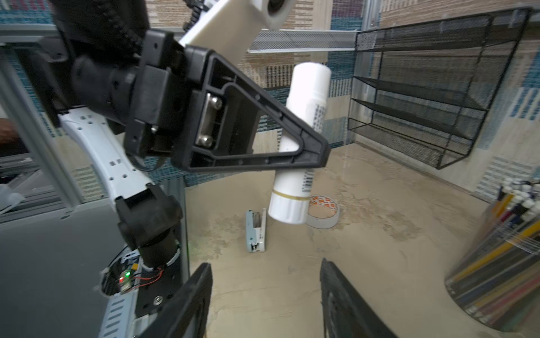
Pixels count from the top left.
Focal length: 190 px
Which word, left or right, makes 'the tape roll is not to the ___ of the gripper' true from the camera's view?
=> Left
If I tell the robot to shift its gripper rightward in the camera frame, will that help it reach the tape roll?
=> Yes
